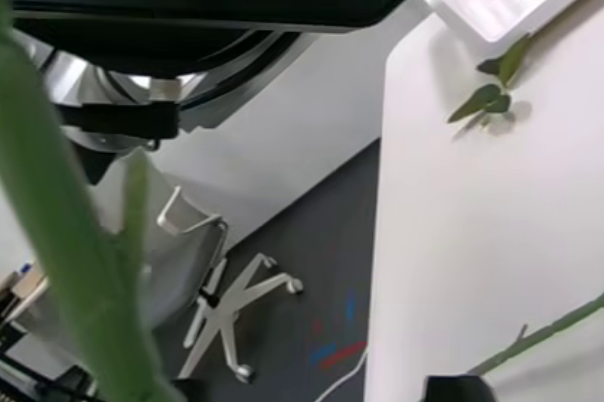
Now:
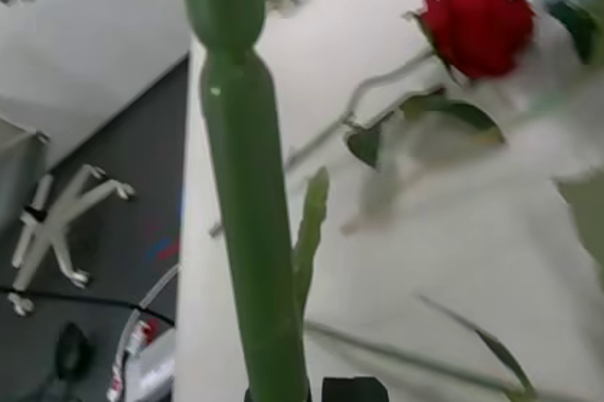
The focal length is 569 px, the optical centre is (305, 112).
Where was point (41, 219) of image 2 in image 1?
[213, 305]
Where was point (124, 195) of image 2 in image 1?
[293, 290]
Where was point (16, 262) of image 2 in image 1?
[187, 344]
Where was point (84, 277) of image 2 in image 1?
[247, 372]
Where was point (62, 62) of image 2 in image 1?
[246, 151]
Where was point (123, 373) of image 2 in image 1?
out of view
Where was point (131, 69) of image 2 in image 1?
[309, 161]
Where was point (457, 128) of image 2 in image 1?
out of view
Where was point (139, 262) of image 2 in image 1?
[302, 367]
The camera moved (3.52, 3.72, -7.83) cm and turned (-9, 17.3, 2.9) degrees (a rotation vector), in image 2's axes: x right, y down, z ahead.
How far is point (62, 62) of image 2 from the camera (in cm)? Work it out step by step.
Match in image 1: (246, 151)
Lens distortion: small
Corrected for the turn = (246, 151) rotated by (9, -17.3, -2.9) degrees = (60, 68)
Parallax in y = 68 − 62 = 6 px, too small to triangulate
Depth by eye ≈ 277.9 cm
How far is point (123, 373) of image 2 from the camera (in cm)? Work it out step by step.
Match in image 1: out of view, so can't triangulate
Depth by eye ≈ 164.3 cm
